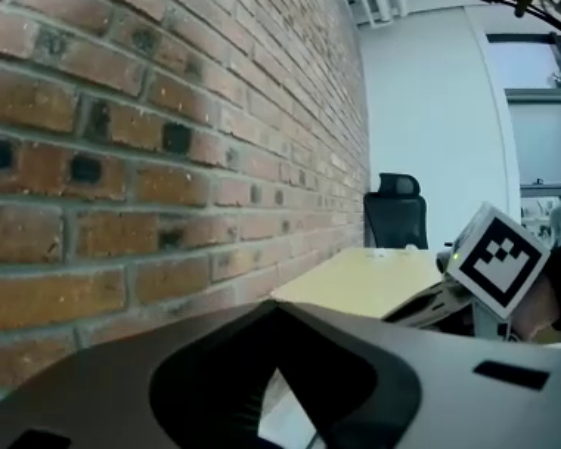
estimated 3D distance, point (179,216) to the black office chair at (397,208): 59.4 inches.
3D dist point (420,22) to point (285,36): 80.0 inches.
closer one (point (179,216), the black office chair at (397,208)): Point (179,216).
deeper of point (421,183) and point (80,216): Point (421,183).
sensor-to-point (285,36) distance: 18.4 inches.
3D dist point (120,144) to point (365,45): 92.7 inches.
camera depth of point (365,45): 64.1 inches.
